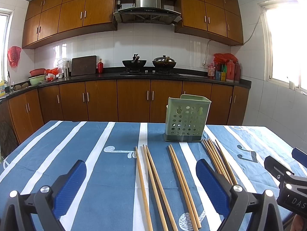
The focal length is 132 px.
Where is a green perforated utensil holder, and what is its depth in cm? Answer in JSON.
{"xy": [186, 121], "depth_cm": 39.2}
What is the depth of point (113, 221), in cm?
17.7
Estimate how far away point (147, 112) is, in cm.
158.7
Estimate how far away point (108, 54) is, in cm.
178.0
